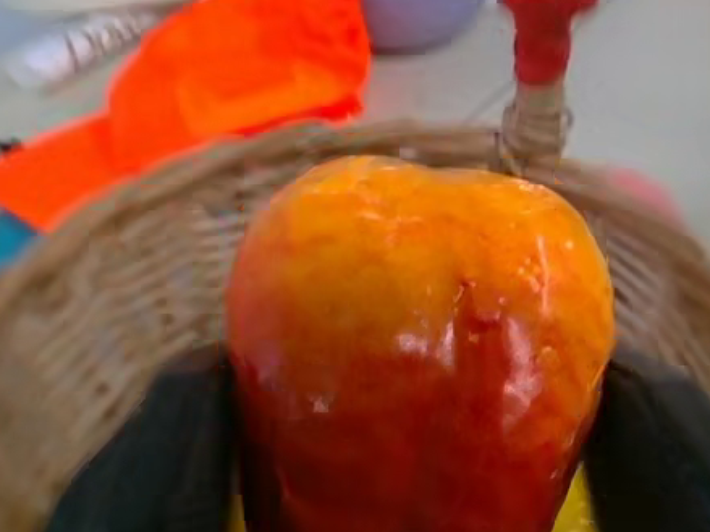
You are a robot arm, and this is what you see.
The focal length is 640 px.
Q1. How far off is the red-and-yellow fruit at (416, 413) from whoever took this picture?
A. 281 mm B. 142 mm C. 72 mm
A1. C

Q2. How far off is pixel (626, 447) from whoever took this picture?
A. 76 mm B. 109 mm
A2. A

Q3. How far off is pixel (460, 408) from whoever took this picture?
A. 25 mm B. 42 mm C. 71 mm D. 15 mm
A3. C

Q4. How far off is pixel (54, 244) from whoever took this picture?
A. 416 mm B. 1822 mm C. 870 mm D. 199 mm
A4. D

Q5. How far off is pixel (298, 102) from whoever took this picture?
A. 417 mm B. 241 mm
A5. A

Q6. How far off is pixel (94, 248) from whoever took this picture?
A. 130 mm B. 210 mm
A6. B

